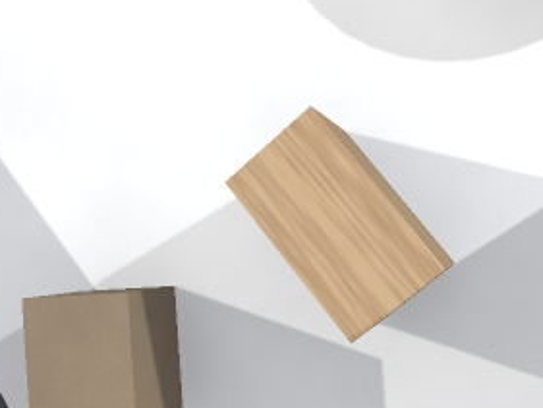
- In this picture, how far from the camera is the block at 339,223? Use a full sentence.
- Looking through the camera, the block at 339,223 is about 18.2 cm away.
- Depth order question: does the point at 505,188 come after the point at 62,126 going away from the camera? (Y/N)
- N
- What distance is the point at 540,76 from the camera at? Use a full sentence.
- From the lens, the point at 540,76 is about 21.4 cm away.
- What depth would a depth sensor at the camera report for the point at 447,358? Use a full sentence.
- The estimated depth of the point at 447,358 from the camera is 21.7 cm.
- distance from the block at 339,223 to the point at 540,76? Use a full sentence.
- The actual distance between the block at 339,223 and the point at 540,76 is close to 7.8 cm.
